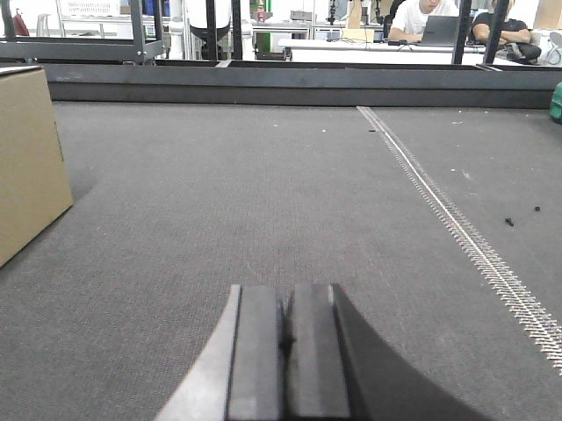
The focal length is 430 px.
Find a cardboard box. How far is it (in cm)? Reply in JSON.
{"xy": [26, 157], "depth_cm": 40.5}
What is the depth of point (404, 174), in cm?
60.1
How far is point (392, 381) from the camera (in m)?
0.07
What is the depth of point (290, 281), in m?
0.37
